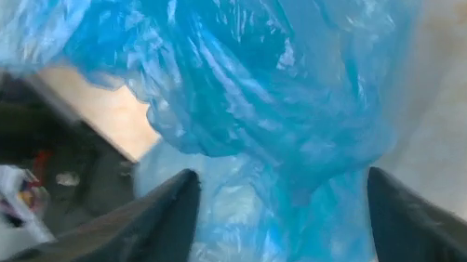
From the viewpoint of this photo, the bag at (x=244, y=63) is 14 centimetres away.
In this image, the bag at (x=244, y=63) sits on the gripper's left.
